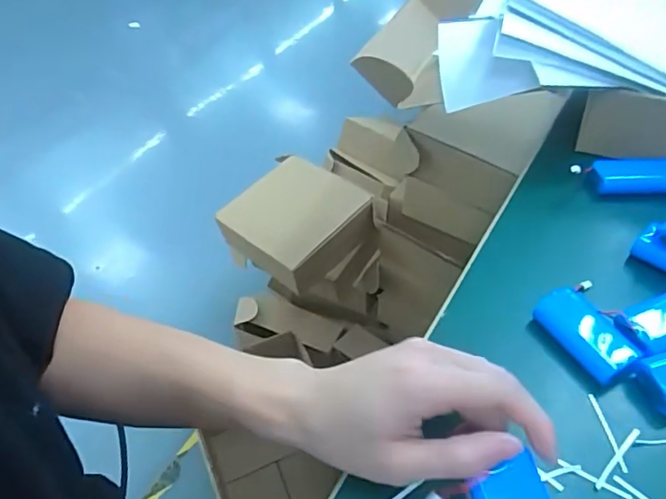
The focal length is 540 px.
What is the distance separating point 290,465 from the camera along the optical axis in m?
1.029

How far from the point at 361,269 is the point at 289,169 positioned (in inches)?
9.01

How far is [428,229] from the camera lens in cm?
77.2

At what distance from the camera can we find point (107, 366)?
0.364 m

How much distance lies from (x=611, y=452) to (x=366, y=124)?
35.53 inches

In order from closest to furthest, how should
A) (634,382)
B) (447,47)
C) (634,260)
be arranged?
1. (634,382)
2. (634,260)
3. (447,47)

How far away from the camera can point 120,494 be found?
0.460 m

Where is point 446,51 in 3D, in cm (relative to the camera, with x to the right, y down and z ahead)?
(11.5, -20.2, 54.4)

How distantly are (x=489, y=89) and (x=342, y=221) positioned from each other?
0.422m

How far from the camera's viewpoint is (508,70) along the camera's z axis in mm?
487

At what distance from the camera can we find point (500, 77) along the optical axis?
1.608 feet

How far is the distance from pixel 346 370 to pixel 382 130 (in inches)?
33.29

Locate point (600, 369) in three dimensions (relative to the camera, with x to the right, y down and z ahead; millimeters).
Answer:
(176, 79, 348)

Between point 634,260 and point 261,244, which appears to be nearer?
point 634,260

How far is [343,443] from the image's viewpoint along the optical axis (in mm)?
288

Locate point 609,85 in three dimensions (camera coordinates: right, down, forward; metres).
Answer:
(0.229, -0.136, 0.439)

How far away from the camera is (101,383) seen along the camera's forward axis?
0.366 metres

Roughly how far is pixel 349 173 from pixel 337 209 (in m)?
0.209

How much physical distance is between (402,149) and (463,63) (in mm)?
497

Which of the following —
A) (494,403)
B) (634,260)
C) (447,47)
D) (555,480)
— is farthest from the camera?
(447,47)

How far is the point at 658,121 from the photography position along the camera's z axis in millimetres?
509

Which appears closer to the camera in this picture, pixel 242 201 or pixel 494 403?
pixel 494 403
